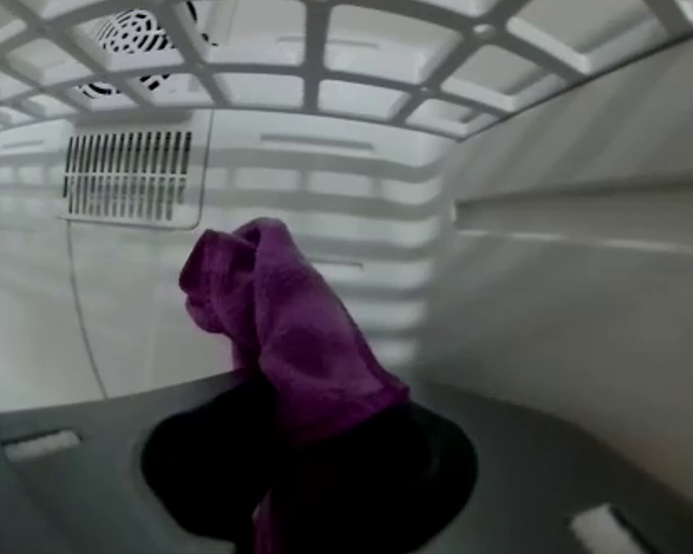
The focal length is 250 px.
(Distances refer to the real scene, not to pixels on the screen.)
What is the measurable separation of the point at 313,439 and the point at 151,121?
162 millimetres

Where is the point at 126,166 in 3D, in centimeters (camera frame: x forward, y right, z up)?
(9.6, -11.4, 5.5)

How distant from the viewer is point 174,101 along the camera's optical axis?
72 mm

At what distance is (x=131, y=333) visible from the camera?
11.2 cm

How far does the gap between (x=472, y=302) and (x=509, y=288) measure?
19 millimetres

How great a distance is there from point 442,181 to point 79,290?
20.7 cm

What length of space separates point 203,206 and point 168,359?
0.086m

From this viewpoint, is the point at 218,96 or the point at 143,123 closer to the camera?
the point at 218,96

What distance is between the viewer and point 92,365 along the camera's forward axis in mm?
110

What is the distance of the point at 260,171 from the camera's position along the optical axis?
10.9 centimetres

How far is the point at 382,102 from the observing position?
0.098 metres

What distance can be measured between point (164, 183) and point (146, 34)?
81 millimetres

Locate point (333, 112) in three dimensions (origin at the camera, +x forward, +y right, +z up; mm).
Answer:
(84, -4, 62)

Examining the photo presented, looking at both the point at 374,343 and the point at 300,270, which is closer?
the point at 300,270

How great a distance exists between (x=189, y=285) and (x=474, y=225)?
120 mm

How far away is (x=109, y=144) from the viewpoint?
9.1cm

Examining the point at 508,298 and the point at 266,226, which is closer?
the point at 508,298

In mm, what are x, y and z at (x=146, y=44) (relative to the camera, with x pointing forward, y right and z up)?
(70, -96, 112)

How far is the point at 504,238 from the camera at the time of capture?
0.078 metres

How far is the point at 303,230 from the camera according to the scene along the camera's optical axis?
4.62 inches

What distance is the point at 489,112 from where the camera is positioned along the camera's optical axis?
0.233 feet
